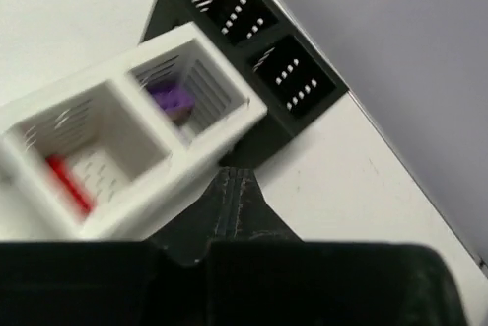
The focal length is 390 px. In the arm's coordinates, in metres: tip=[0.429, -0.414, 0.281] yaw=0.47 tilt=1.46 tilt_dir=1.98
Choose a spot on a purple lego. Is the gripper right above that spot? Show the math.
Purple lego: pixel (175, 101)
Spot straight below the gripper: (114, 289)
Gap right in the image ≈ 0.015 m
Gap up in the image ≈ 0.163 m
Image right, in the arm's axes = (cos(yaw), sin(yaw)) = (cos(0.47), sin(0.47)) = (0.892, 0.453)
Image up, in the arm's axes = (-sin(yaw), cos(yaw)) = (-0.453, 0.892)
Move = gap right × image right + gap up × image up = 0.015 × (0.892, 0.453) + 0.163 × (-0.453, 0.892) = (-0.060, 0.152) m
Target = tip + move = (0.429, -0.414) + (-0.060, 0.152) = (0.369, -0.262) m
Length of the move = √((-0.060)² + 0.152²) = 0.163 m
Lined up (within 0.02 m)? 0.163 ≥ 0.02, so no
